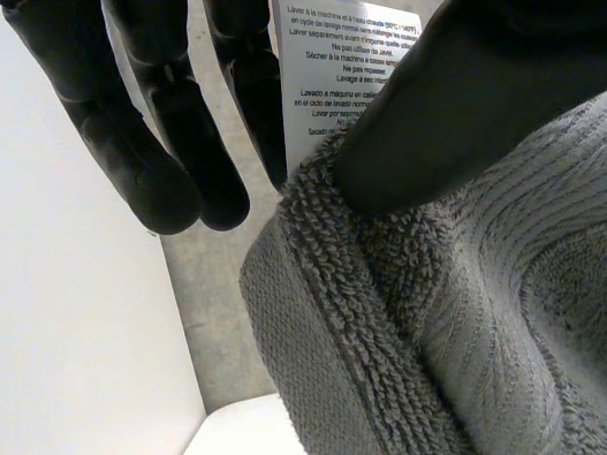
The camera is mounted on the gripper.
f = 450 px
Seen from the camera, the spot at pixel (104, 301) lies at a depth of 0.51 m.
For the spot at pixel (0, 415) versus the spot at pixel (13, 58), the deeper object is the spot at pixel (13, 58).
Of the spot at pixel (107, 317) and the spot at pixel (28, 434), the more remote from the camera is the spot at pixel (107, 317).
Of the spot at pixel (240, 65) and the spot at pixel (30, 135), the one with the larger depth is the spot at pixel (30, 135).
